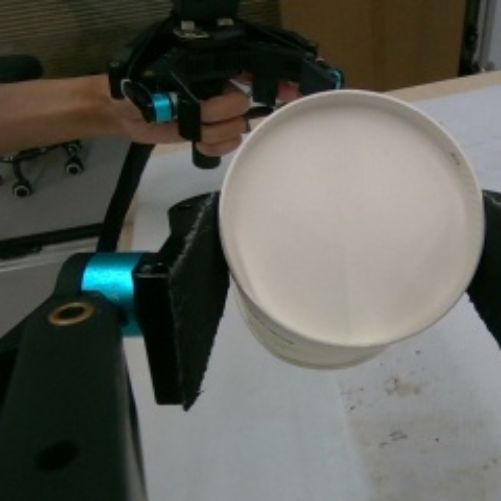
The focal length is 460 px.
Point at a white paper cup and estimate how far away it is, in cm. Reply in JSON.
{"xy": [351, 201], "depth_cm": 9.9}
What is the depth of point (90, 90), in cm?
36.3
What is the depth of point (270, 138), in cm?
10.0
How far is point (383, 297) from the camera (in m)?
0.094
